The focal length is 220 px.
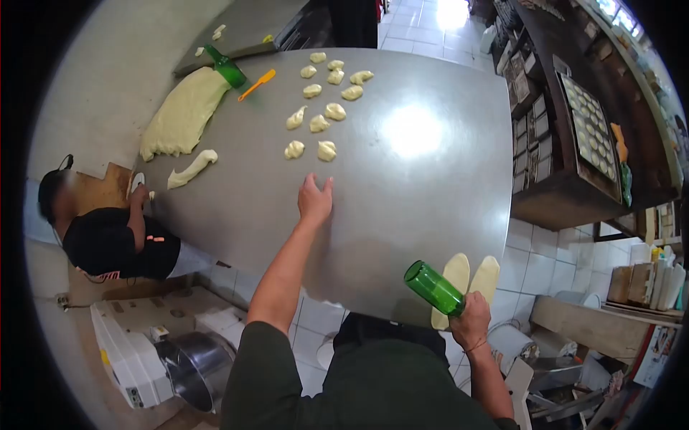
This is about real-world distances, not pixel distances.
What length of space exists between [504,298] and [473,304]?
3.954 ft

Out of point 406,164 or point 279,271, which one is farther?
point 406,164

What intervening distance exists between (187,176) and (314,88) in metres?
0.607

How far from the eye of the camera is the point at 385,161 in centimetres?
58.9

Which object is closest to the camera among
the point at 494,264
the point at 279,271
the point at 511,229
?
the point at 279,271

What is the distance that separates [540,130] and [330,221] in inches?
49.16

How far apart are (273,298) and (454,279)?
1.407 ft

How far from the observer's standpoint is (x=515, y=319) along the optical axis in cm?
114.8

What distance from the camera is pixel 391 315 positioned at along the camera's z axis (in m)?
0.559

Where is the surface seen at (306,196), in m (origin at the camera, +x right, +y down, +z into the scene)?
(-0.126, -0.049, 0.483)

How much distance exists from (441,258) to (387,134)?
375mm

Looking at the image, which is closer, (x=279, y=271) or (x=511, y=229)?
(x=279, y=271)

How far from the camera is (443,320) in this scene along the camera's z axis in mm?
505

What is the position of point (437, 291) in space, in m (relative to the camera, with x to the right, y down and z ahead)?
(0.149, 0.146, 0.404)

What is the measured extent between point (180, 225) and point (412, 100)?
1078 millimetres

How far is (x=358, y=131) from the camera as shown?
62.0cm

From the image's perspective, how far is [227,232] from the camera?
2.648ft

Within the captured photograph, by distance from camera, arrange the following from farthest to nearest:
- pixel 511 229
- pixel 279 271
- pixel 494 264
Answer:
pixel 511 229
pixel 494 264
pixel 279 271

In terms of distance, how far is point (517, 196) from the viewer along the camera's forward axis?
1.103 meters

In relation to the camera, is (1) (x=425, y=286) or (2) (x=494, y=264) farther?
(2) (x=494, y=264)

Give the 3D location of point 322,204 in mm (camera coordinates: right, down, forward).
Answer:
(-90, -30, 488)

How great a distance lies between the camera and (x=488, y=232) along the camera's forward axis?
20.96 inches

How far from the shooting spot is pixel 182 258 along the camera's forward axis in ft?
2.691
